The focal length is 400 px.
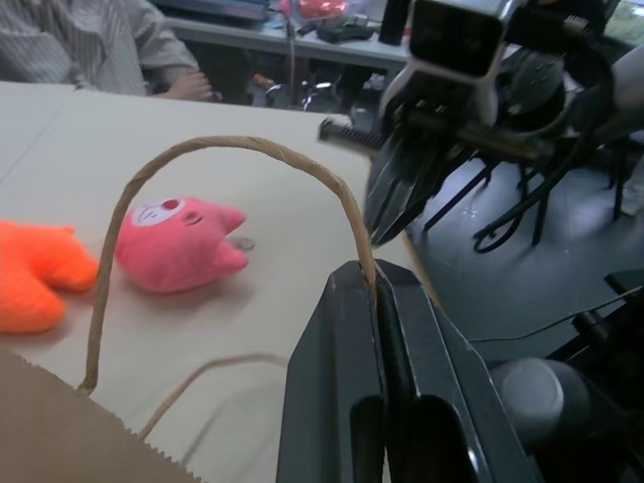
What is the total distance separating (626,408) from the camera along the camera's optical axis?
38.8 cm

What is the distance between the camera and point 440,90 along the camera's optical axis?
0.218m

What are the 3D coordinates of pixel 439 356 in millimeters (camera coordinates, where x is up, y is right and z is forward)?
(-18, 18, 63)

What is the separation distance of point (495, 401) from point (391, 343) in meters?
0.018

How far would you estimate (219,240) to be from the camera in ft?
1.114

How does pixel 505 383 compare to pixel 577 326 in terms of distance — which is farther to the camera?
pixel 577 326

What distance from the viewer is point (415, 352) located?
6.3 centimetres

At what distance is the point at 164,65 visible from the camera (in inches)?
39.85

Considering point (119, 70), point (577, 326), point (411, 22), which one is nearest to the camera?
point (411, 22)

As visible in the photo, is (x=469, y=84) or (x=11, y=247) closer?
(x=469, y=84)

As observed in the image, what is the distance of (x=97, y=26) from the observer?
0.869 m

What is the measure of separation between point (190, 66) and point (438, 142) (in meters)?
1.005

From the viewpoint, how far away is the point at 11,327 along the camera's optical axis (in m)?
0.281

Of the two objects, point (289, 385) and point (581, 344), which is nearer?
point (289, 385)

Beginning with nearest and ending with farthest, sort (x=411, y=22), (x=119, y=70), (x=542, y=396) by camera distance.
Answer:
(x=411, y=22)
(x=542, y=396)
(x=119, y=70)

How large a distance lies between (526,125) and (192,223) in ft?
0.892

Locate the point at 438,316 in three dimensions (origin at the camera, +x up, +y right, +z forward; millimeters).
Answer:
(-13, 20, 71)

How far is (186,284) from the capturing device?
0.333 meters

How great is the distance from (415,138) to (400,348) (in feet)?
0.591

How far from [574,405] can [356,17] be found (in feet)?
3.989

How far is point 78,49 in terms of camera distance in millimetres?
855

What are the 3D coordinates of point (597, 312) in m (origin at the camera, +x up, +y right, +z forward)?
(-0.112, 0.430, 0.631)

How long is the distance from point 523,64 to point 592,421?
356 mm
